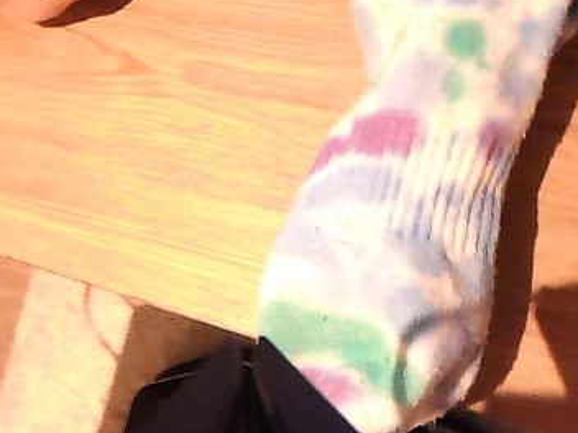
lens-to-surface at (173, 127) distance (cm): 31.3
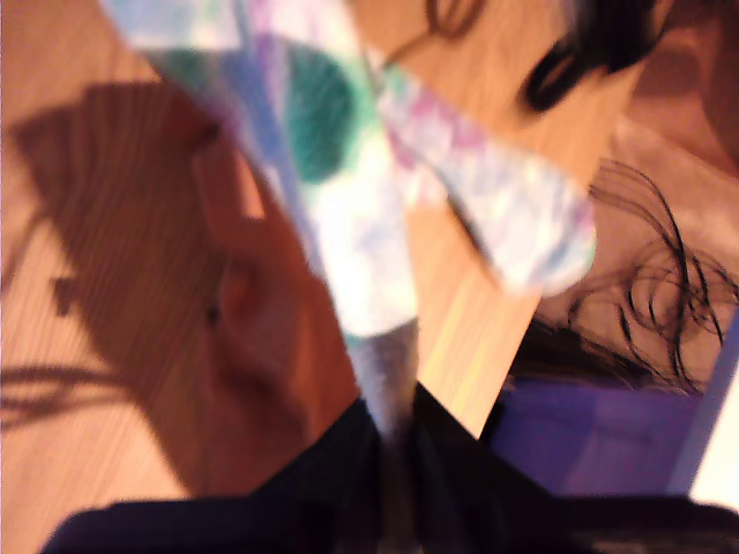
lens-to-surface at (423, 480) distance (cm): 10.3
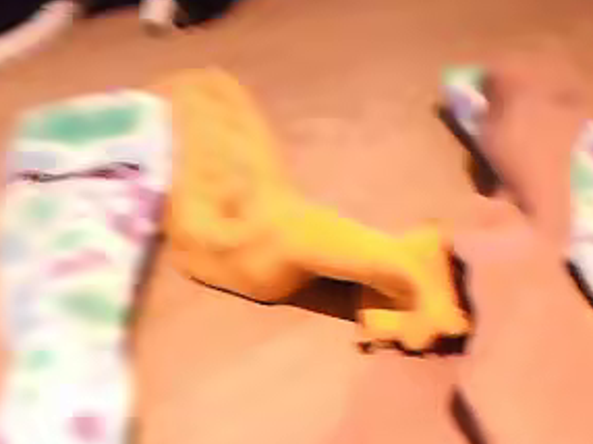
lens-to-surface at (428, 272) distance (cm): 35.8
